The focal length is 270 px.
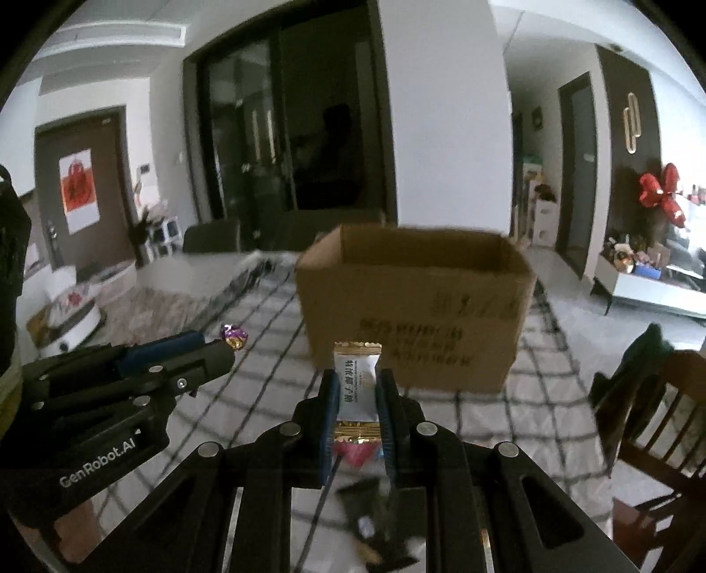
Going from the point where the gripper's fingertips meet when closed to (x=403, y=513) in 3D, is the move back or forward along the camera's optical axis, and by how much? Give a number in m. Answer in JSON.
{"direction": "forward", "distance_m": 0.035}

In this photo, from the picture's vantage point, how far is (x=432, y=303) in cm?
23.5

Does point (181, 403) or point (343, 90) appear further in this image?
point (343, 90)

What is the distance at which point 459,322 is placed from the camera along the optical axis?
237mm

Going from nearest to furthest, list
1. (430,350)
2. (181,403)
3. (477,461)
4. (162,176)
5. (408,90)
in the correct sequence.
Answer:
(477,461) → (430,350) → (181,403) → (408,90) → (162,176)

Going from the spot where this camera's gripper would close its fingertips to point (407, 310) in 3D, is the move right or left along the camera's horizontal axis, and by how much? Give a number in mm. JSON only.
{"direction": "right", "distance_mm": 45}

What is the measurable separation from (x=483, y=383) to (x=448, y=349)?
65 millimetres

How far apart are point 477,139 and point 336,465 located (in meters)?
1.384

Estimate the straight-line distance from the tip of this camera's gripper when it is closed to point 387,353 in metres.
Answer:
0.158

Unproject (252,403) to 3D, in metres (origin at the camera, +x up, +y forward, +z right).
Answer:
(-0.121, 0.297, -0.127)

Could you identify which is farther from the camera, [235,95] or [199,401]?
[235,95]

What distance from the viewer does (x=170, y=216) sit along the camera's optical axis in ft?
5.907

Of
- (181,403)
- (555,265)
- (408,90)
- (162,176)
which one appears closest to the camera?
(181,403)

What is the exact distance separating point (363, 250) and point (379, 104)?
1.197 m

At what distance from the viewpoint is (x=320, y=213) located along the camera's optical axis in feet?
2.639

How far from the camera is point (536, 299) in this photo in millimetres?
442

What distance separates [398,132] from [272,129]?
845 millimetres

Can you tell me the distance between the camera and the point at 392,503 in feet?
0.581

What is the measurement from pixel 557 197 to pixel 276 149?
3.185 meters

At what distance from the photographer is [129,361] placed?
0.100 meters

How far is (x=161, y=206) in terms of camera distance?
177.5 centimetres

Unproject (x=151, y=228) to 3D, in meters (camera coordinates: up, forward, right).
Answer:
(0.634, 1.740, -1.729)

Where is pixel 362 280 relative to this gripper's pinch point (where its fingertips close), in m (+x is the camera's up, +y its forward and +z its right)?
(0.057, 0.116, 0.004)

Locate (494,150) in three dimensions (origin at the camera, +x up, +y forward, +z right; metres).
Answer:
(0.741, 1.044, 0.665)

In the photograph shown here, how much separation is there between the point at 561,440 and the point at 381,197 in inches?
57.07

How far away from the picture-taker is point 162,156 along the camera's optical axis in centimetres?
161.7

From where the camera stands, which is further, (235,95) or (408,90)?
(235,95)
